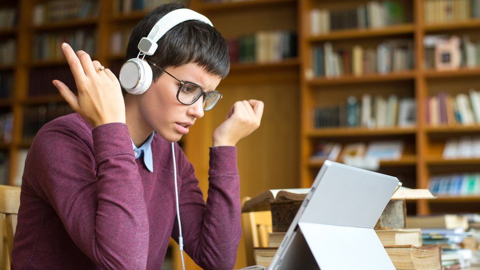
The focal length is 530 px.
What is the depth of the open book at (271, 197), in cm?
109.2
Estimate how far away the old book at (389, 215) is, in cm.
115.3
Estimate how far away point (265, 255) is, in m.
1.053
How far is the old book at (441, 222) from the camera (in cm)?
169.4
